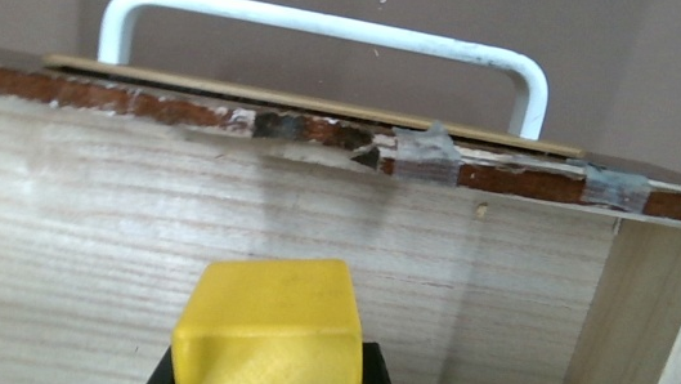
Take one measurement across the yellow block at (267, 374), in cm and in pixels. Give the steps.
Physical size ≈ 4.8 cm
Edge pixels: (175, 374), (361, 374)
Size in pixels = 361 - 175 = 186 px
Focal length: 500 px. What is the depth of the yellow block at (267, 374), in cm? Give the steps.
Depth = focal length * physical size / size in pixels = 500 * 4.8 / 186 = 12.9 cm
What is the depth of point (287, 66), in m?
0.32
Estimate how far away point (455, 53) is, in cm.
18.0
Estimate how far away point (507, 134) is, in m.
0.19
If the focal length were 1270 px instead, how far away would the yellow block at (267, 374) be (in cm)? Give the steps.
Depth = focal length * physical size / size in pixels = 1270 * 4.8 / 186 = 32.8 cm
